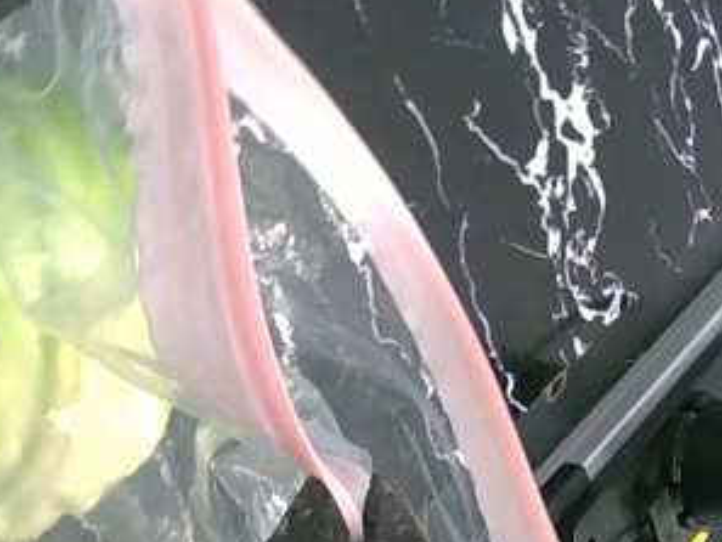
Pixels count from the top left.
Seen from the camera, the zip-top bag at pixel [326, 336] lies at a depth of 32.5 cm.
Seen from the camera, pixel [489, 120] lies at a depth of 39.2 cm.
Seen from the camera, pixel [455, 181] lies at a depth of 37.8 cm.
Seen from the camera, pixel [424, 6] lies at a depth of 37.1 cm.
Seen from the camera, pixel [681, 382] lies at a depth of 46.4 cm.
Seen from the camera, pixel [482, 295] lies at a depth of 38.5 cm.
